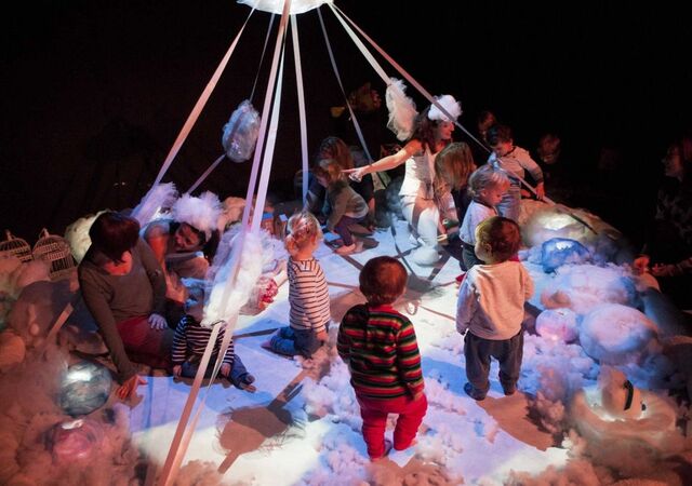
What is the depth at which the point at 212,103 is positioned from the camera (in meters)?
5.15

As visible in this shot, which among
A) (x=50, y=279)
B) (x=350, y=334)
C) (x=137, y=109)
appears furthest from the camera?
(x=137, y=109)

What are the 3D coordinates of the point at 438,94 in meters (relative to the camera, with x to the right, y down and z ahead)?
(1.26, -2.03, 6.46)

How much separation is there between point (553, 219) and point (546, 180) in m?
1.09

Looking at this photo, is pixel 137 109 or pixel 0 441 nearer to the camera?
pixel 0 441

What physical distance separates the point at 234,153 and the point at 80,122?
1418mm

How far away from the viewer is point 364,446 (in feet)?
8.05

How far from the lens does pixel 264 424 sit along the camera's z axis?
2.59 m

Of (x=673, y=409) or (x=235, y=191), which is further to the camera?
(x=235, y=191)

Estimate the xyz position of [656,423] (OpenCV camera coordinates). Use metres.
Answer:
(1.48, 0.86, 2.24)

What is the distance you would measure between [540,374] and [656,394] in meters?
0.58

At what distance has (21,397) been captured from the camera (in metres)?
2.44

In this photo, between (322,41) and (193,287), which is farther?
(322,41)

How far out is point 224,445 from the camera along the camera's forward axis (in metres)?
2.47

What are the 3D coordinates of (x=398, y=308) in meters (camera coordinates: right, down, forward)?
(0.40, 0.51, 3.65)

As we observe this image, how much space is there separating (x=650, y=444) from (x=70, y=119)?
4.84 meters

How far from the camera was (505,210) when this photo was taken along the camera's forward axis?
411 centimetres

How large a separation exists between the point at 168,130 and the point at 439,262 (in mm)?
3041

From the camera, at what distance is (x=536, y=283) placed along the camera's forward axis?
3.90 meters

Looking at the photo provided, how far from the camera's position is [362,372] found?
2.19 metres

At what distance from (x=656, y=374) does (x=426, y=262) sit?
1956mm

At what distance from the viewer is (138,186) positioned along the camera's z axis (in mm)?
4812

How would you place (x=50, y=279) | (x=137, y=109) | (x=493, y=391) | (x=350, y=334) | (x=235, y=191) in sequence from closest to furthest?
(x=350, y=334)
(x=493, y=391)
(x=50, y=279)
(x=137, y=109)
(x=235, y=191)
